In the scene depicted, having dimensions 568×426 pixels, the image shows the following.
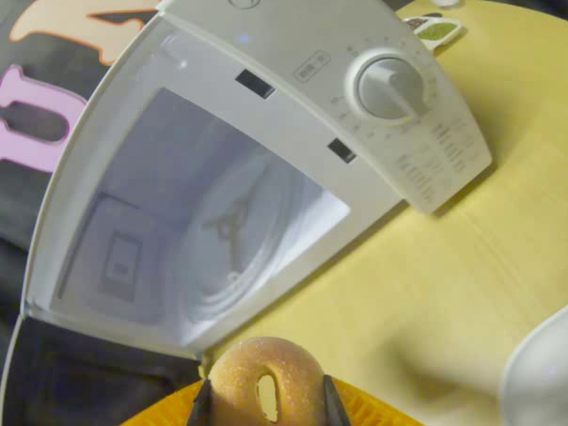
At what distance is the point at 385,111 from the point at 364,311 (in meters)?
0.173

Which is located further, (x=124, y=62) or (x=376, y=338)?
(x=376, y=338)

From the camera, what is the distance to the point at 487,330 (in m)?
0.152

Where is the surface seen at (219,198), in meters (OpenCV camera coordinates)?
(-0.088, -0.023, 0.411)

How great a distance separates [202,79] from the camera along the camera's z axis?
0.508 ft

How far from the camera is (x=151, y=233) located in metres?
0.435

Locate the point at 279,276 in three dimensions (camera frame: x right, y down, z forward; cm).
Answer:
(-0.4, 6.8, 27.8)

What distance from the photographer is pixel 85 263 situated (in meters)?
0.304

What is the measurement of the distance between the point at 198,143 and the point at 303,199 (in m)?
0.216

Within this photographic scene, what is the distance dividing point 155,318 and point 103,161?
233mm

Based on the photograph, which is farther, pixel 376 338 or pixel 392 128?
pixel 376 338

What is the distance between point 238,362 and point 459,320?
5.99 inches

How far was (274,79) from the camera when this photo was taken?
141mm

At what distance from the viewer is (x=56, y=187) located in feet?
0.544

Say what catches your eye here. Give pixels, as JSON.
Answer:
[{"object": "little dish", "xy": [436, 30]}, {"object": "sugared doughnut", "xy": [268, 403]}]

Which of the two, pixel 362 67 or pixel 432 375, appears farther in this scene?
pixel 432 375

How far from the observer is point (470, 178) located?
0.202 metres

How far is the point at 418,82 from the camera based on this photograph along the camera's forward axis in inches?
5.65
